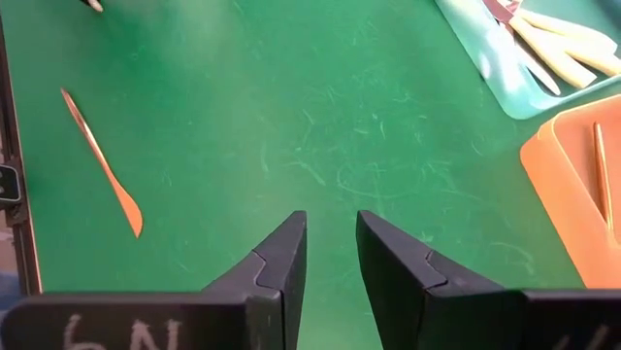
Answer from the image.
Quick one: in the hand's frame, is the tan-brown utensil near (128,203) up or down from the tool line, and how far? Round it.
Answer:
0.10 metres down
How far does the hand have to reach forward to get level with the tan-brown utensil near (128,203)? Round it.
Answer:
0.22 metres
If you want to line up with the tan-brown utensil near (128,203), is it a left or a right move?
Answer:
left
